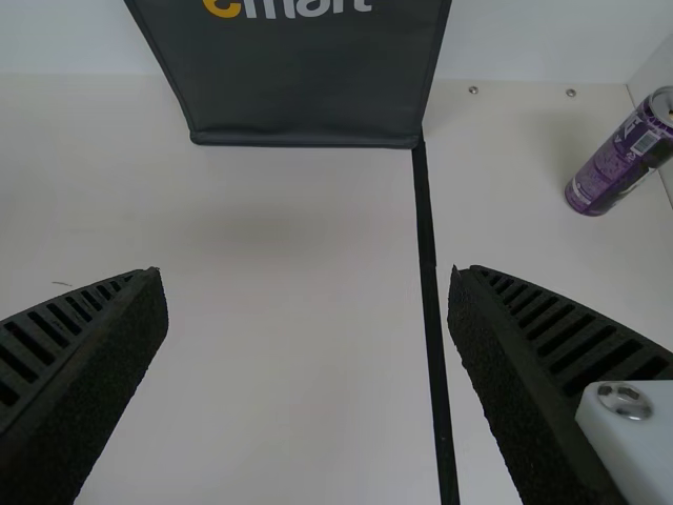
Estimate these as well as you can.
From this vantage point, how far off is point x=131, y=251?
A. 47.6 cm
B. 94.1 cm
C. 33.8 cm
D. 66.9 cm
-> A
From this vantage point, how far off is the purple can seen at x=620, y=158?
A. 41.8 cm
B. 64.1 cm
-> A
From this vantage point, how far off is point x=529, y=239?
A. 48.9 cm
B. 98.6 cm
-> A
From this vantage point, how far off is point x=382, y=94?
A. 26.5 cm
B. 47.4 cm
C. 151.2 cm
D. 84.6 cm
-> B
